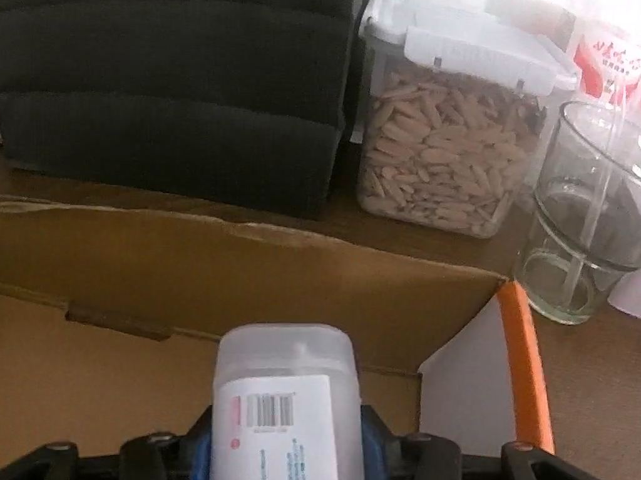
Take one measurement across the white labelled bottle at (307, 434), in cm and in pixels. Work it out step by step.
True span ≈ 3.6 cm
Edge pixels: (212, 434), (360, 434)
Span in pixels = 360 - 212 = 148 px
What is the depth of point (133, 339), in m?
0.212
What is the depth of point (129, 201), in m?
0.289
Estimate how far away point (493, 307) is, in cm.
16.2
